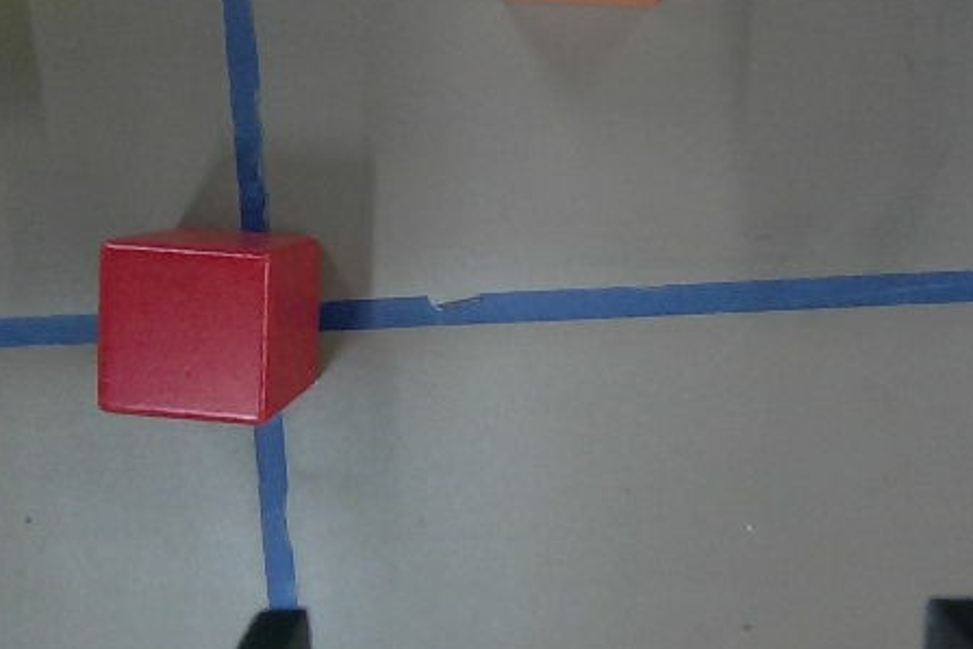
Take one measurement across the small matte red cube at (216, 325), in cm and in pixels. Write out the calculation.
Actual size ≈ 6.3 cm
Opposite edges: (101, 323), (318, 328)
Apparent size = √((318 - 101)² + (328 - 323)²) = 217 px
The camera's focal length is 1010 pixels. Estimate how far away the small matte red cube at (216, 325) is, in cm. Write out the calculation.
Depth = focal length · actual size / apparent size = 1010 · 6.3 / 217 = 29.3 cm
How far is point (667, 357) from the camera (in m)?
0.320
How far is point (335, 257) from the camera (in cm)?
32.3
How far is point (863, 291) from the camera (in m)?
0.314
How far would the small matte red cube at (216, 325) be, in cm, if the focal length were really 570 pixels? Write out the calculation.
Depth = focal length · actual size / apparent size = 570 · 6.3 / 217 = 16.5 cm
